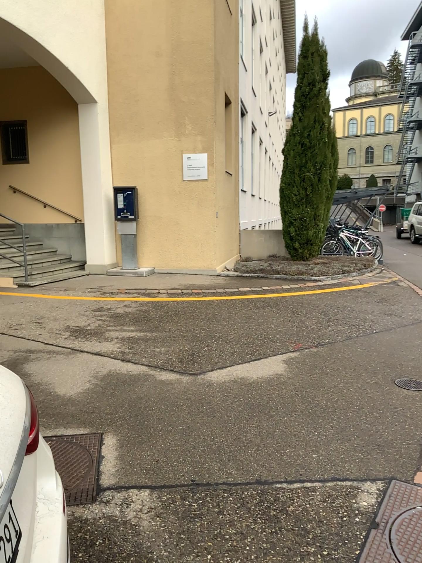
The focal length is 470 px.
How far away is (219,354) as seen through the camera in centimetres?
491

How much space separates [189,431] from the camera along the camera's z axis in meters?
3.15

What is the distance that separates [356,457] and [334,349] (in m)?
2.15

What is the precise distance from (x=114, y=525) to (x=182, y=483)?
0.46 meters

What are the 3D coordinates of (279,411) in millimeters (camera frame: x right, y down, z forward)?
(510, 1004, 3455)

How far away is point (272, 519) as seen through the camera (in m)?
2.29

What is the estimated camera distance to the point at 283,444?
9.79 feet

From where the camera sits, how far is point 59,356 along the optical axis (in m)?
4.72

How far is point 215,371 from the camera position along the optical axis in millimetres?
4336

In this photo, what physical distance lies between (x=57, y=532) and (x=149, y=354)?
3.25 m

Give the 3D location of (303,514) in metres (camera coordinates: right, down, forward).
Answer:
(0.46, 1.19, 2.32)

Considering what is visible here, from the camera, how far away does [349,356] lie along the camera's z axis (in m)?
4.71

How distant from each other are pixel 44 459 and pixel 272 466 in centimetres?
147

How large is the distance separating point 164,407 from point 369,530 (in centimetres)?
170

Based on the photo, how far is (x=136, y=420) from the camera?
328 centimetres

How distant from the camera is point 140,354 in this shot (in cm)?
482

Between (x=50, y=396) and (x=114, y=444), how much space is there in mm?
919

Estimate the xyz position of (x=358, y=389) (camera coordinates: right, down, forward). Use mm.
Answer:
(1226, 942, 3871)
